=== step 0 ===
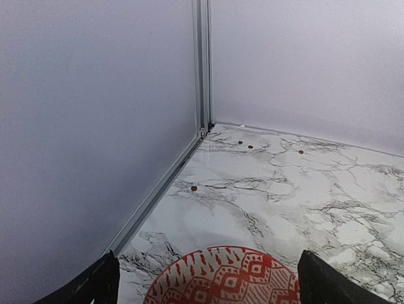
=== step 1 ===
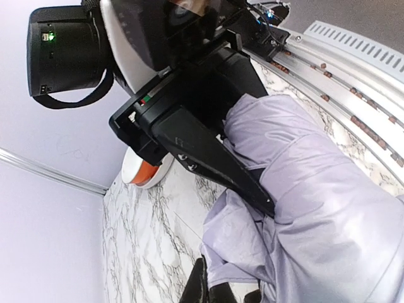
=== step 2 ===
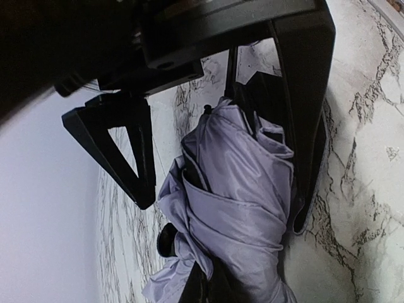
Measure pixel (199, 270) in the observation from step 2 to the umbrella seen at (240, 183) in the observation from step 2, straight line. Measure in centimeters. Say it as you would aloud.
four centimetres

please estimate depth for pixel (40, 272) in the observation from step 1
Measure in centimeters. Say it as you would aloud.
forty-four centimetres

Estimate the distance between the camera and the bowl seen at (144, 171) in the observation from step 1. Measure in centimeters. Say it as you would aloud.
forty-two centimetres

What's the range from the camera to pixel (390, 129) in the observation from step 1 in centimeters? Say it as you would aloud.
sixteen centimetres

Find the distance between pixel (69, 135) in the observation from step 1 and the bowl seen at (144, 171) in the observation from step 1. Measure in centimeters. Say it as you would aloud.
forty-three centimetres

